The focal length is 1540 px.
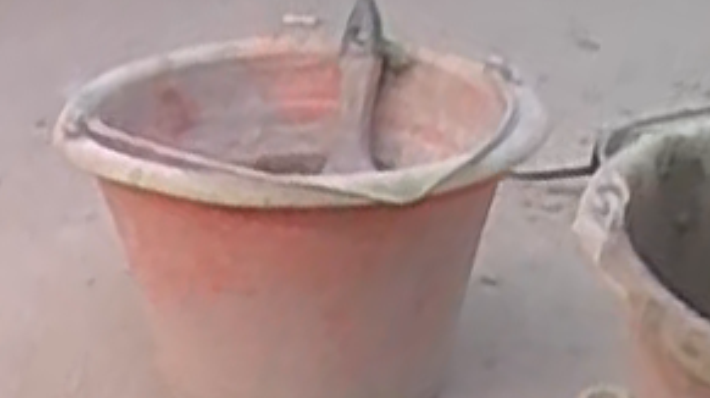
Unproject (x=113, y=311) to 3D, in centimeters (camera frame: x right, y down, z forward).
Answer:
(-14.2, 6.6, 89.8)

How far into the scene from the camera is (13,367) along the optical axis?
85.9 centimetres

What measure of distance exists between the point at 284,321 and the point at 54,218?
0.378 metres

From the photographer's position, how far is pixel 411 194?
675 mm

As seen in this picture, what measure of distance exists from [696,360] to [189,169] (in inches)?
10.98

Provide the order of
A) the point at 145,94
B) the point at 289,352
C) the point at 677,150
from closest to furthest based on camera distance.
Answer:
the point at 677,150
the point at 289,352
the point at 145,94

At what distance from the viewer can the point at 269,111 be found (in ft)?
2.835

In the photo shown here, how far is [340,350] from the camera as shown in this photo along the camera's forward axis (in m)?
0.741

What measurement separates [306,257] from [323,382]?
7.8cm

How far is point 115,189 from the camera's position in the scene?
72.8cm

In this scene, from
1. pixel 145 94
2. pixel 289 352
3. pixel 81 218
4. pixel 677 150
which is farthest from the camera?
pixel 81 218

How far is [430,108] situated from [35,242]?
331 mm

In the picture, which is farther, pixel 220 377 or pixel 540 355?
pixel 540 355

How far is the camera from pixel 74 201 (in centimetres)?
107.1

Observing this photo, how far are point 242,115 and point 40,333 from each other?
175mm

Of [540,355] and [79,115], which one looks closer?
[79,115]

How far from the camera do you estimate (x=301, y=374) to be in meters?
0.752

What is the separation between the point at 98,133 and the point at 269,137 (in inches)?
6.99

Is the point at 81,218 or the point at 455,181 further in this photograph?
the point at 81,218

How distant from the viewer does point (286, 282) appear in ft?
2.361

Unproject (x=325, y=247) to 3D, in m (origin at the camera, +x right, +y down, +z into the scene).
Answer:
(-0.013, 0.022, 0.703)

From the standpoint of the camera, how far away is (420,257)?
69.9 cm

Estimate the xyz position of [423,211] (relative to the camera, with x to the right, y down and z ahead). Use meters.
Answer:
(0.030, 0.005, 0.686)
